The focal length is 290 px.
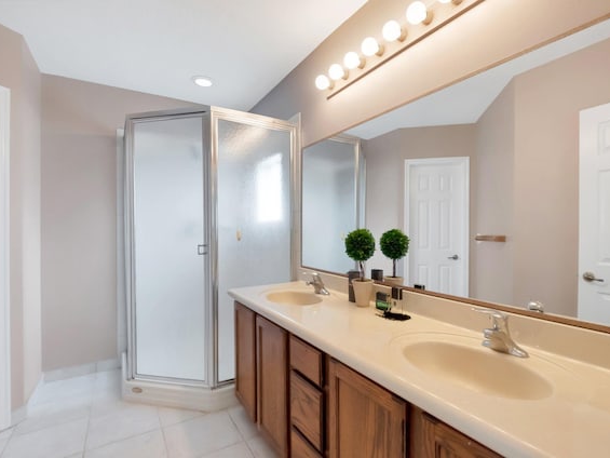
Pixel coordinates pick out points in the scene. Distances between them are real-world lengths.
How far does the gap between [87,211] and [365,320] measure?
2563 mm

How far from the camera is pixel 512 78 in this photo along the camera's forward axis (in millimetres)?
1055

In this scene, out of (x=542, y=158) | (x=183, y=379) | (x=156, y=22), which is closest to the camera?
(x=542, y=158)

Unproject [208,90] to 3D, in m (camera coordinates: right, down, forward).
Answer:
(-0.87, -1.27, 2.73)

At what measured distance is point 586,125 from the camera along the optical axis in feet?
2.86

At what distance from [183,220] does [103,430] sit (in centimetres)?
139

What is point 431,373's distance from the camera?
39.8 inches

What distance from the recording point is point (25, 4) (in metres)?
1.72

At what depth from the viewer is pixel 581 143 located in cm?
88

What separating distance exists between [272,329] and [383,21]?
168 centimetres

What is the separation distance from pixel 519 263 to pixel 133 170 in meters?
2.40

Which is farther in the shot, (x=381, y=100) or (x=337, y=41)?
(x=337, y=41)

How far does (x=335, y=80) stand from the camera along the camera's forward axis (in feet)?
6.06

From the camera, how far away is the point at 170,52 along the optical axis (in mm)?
2148

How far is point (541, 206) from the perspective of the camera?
0.97m

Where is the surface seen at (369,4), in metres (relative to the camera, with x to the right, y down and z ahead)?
(0.36, -1.23, 1.61)

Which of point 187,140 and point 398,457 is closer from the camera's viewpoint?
point 398,457

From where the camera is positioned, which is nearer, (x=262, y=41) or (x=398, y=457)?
(x=398, y=457)

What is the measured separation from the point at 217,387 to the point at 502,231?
2.03 m

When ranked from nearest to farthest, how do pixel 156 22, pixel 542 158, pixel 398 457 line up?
pixel 398 457 < pixel 542 158 < pixel 156 22

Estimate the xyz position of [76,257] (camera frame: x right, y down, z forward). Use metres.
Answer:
(-1.94, 0.24, 2.57)

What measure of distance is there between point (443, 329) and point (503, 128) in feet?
2.68

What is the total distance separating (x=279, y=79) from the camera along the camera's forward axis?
2.48 m
